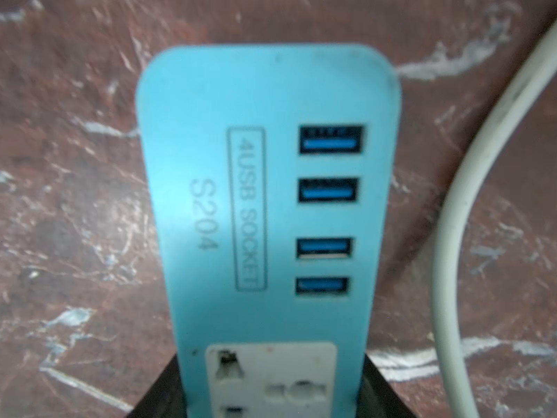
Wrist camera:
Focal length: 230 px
In this image, is the surface at x=162, y=381 over 150 mm away from the camera? (yes/no)
No.

The surface at x=365, y=24 to the surface at x=84, y=107, how far? (in mm)
86 mm.

Quick check: how far is the surface at x=90, y=275 from the surface at x=162, y=381? (in mm)
48 mm.

